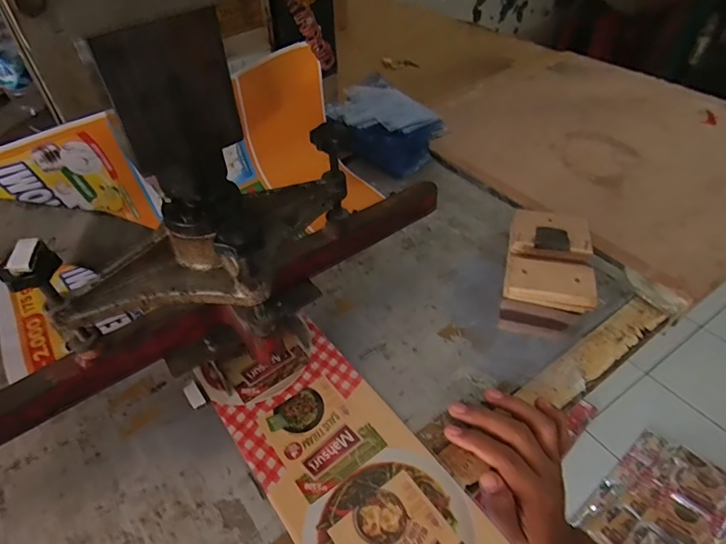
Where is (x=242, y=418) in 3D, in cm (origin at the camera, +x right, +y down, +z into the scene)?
(-10.7, 13.0, 39.7)

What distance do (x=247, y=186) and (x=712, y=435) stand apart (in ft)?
4.910

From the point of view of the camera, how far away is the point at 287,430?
38.9 centimetres

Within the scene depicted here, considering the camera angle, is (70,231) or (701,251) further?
(701,251)

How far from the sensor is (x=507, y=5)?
7.996ft

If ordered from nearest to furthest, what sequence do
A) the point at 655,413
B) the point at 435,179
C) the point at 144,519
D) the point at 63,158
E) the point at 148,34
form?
the point at 148,34 → the point at 144,519 → the point at 63,158 → the point at 435,179 → the point at 655,413

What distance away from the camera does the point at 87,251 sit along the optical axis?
355 millimetres

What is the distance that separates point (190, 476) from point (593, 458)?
4.217 ft

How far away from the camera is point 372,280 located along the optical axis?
1.696 feet

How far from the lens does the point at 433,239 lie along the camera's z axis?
0.563m

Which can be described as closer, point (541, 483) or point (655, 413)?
point (541, 483)

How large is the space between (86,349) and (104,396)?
4.08 inches

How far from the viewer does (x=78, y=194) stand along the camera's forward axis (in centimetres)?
53.0

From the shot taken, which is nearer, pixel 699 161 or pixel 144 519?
pixel 144 519

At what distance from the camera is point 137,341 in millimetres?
356

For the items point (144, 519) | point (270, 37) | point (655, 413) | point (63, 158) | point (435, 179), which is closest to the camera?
point (144, 519)

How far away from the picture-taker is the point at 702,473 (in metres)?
1.230

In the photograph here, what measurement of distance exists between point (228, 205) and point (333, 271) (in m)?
0.206

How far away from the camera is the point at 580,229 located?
512 mm

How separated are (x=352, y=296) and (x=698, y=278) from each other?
14.36 inches

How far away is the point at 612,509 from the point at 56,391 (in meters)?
1.297

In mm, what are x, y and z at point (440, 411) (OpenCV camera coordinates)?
(66, 122, 404)

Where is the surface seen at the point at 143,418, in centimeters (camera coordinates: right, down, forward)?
(-19.9, 13.3, 40.0)
